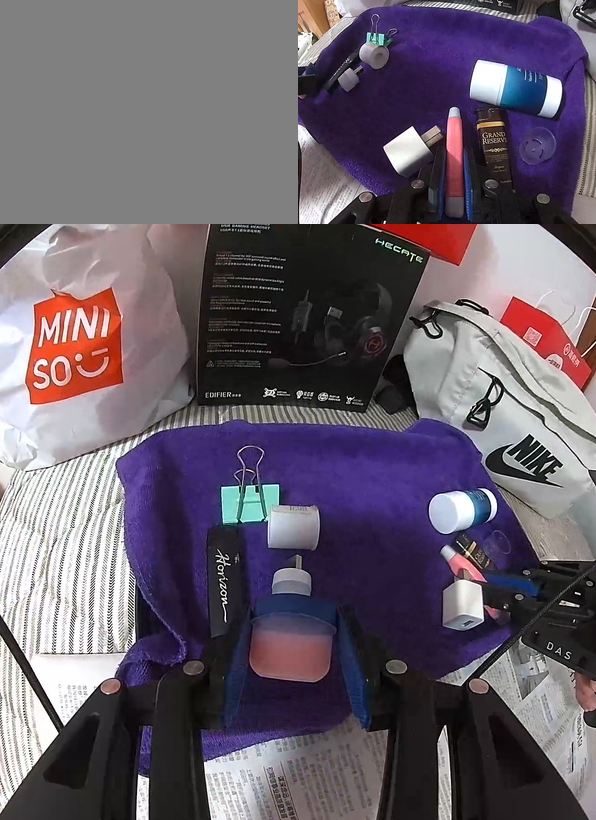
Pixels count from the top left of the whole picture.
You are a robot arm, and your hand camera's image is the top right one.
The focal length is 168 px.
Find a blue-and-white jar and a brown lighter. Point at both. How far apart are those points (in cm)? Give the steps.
Blue-and-white jar: pixel (516, 88), depth ~ 12.1 cm
Brown lighter: pixel (493, 139), depth ~ 12.6 cm
Gap across the image ~ 4.2 cm
Depth gap = 12.6 - 12.1 = 0.5 cm
Total distance = sqrt(gap across the image**2 + depth gap**2) = sqrt(4.2**2 + 0.5**2) = 4.2 cm
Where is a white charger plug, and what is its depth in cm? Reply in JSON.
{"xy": [410, 151], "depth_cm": 11.0}
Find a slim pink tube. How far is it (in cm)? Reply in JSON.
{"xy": [454, 141], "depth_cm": 11.9}
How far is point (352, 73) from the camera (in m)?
0.168
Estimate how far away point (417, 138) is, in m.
0.114
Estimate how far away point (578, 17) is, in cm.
12.1
